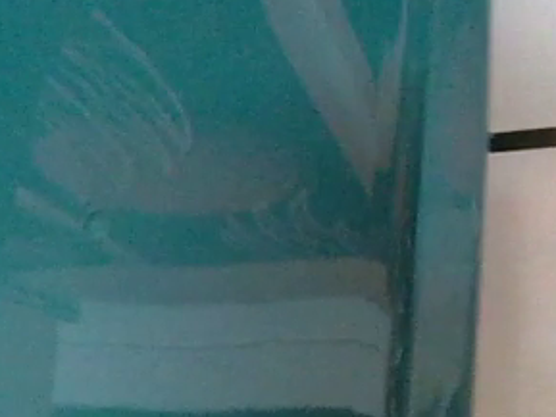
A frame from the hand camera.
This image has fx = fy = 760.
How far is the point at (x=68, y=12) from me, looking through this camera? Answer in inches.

About 7.3 in.

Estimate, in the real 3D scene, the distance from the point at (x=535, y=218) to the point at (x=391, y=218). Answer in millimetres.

About 25 mm.

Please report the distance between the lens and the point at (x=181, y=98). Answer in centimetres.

About 16.8 cm.

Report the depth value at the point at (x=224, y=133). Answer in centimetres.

About 16.1 cm.

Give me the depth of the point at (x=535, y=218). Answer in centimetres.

About 13.7 cm.

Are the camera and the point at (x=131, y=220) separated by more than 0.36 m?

No.

